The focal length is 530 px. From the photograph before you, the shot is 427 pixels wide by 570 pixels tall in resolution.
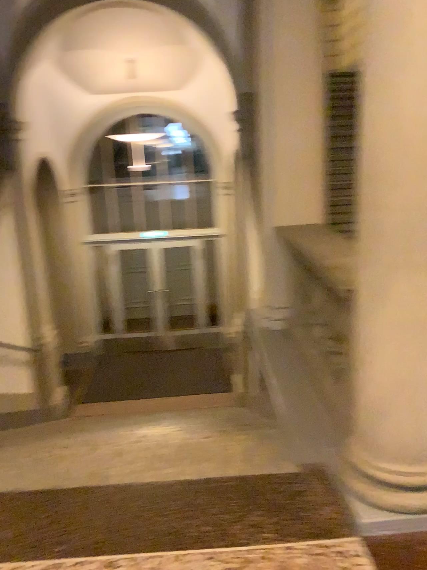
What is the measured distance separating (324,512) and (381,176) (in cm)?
137

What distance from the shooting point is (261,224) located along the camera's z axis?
443cm

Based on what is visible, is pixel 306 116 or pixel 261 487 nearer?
pixel 261 487

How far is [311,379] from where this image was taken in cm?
311

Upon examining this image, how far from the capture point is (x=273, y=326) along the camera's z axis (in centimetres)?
433

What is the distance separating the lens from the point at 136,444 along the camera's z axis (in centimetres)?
283

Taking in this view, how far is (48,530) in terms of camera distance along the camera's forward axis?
220 cm

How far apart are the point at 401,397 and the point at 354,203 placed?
0.77 m

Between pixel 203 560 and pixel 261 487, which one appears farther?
pixel 261 487

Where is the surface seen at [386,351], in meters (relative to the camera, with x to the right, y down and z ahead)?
(0.66, 0.26, 2.03)

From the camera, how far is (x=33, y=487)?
8.11ft

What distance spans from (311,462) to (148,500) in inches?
30.3

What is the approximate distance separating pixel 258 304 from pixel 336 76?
283 centimetres

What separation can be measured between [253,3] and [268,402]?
2942 millimetres

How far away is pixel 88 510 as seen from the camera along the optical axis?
7.57 ft

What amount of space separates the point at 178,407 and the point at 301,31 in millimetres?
3195

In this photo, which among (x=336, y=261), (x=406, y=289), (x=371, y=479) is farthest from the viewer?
(x=336, y=261)

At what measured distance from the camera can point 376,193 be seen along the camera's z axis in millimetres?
1909

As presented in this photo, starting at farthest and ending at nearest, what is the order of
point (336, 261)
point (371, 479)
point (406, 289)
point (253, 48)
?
1. point (253, 48)
2. point (336, 261)
3. point (371, 479)
4. point (406, 289)

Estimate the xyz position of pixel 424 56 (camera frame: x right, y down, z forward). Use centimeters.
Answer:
(71, -77, 177)

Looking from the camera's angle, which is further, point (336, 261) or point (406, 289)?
point (336, 261)

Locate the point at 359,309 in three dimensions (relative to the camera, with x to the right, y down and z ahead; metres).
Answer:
(0.56, 0.09, 2.05)

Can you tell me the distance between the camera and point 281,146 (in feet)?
13.9
